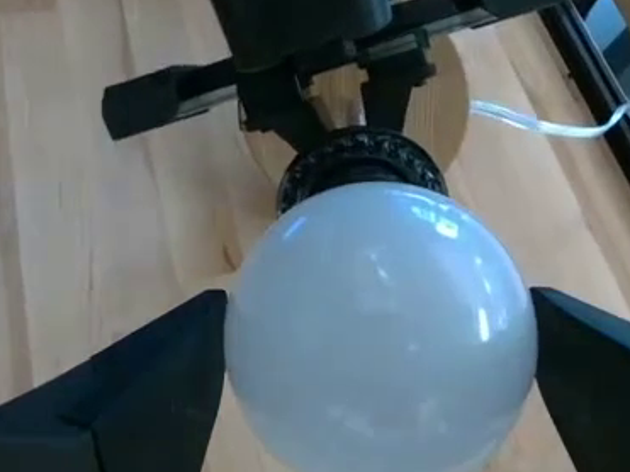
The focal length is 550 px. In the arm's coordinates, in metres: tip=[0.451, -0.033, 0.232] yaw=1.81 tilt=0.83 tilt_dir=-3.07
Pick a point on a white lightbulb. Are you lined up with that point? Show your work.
White lightbulb: pixel (381, 342)
Where the gripper would land if it went straight down: (383, 312)
Gap right in the picture ≈ -0.005 m
Gap up in the picture ≈ -0.010 m
Picture right, in the arm's axes = (cos(yaw), sin(yaw)) = (cos(1.81), sin(1.81)) = (-0.237, 0.972)
Picture up, in the arm's axes = (-sin(yaw), cos(yaw)) = (-0.972, -0.237)
Move = gap right * picture right + gap up * picture up = -0.005 * (-0.237, 0.972) + (-0.010) * (-0.972, -0.237) = (0.011, -0.002) m
Target = tip + move = (0.451, -0.033) + (0.011, -0.002) = (0.462, -0.035) m
Length of the move = sqrt(0.011^2 + (-0.002)^2) = 0.011 m
Lined up (within 0.02 m)? 0.011 < 0.02, so yes
